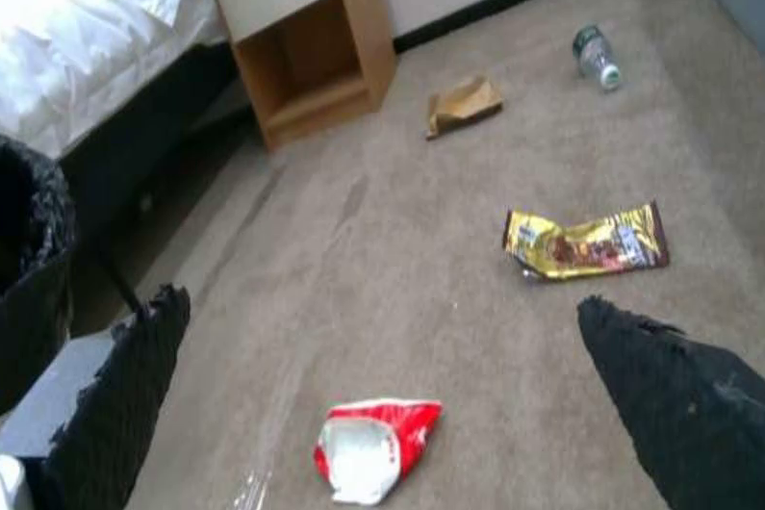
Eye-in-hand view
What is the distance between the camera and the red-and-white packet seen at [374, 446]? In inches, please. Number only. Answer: 21.7
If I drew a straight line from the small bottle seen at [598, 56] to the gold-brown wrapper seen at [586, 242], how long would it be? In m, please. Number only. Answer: 0.460
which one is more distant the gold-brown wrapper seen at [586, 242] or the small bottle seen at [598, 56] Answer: small bottle
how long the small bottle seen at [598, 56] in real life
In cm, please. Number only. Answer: 14.1
